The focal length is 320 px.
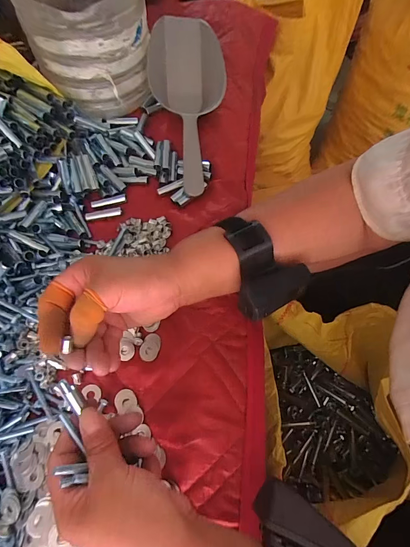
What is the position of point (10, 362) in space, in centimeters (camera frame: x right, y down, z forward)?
(-20.3, 9.3, 33.2)

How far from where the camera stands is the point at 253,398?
0.317 metres

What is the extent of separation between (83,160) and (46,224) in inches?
4.02

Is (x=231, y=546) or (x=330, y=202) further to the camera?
(x=330, y=202)

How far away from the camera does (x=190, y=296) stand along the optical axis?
298mm

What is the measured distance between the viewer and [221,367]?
0.320m

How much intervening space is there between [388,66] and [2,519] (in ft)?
3.215

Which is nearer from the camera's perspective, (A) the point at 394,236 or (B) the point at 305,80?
(A) the point at 394,236

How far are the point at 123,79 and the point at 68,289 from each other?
0.320 metres

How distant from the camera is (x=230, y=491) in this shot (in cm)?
27.7

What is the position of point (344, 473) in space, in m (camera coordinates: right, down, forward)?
(0.198, 0.284, 0.439)

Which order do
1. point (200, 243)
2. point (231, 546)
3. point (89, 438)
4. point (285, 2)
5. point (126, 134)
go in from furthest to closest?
1. point (285, 2)
2. point (126, 134)
3. point (200, 243)
4. point (89, 438)
5. point (231, 546)

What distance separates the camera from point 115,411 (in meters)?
0.322

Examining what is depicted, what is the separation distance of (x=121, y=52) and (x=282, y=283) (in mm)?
356

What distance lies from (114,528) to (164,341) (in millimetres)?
171

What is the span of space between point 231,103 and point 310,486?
0.579 metres

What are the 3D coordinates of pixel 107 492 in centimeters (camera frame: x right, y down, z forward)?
(-6.4, 14.6, 20.7)

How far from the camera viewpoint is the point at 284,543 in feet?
0.680

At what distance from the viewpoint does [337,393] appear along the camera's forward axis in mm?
463

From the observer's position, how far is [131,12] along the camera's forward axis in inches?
15.15

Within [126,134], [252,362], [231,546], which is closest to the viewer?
[231,546]

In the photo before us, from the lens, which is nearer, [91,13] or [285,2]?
[91,13]

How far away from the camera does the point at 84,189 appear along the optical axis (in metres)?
0.443
